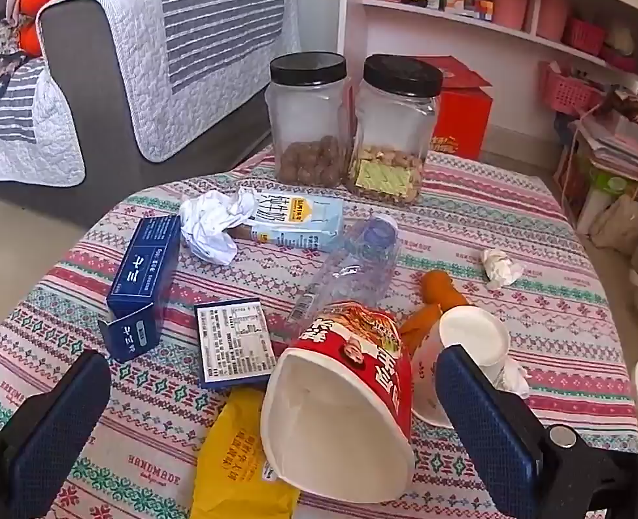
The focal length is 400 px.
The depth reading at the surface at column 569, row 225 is 0.503 m.
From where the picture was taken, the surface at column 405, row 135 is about 0.439 m away.
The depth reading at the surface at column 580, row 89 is 0.899 m.
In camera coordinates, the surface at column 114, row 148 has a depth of 0.592 m.
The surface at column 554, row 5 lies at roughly 0.793 m from the camera.
